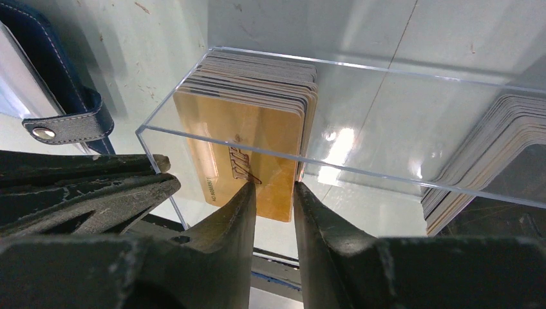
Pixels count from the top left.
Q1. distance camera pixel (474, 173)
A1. Somewhere near 129 millimetres.

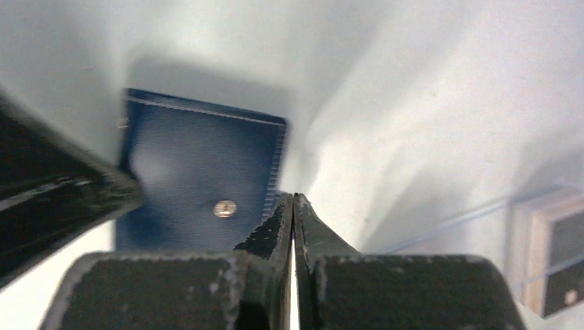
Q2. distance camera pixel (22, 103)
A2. Somewhere near 133 millimetres.

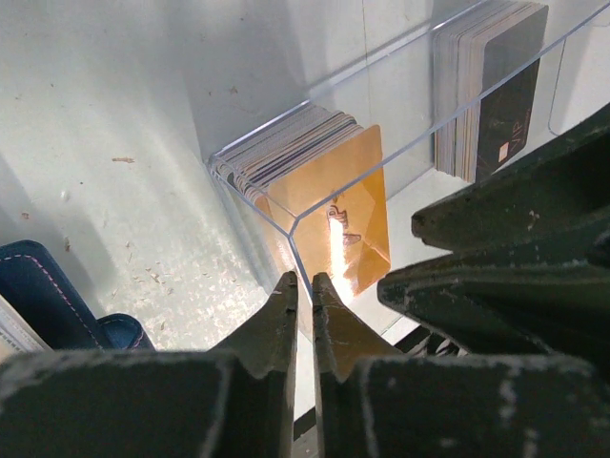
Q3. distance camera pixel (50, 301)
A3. Somewhere near 130 millimetres.

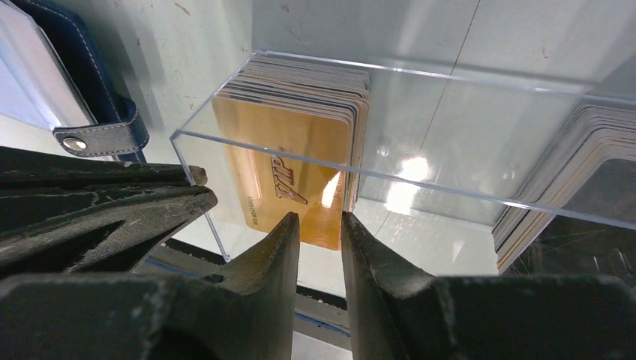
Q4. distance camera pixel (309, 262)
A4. Somewhere near 282 millimetres.

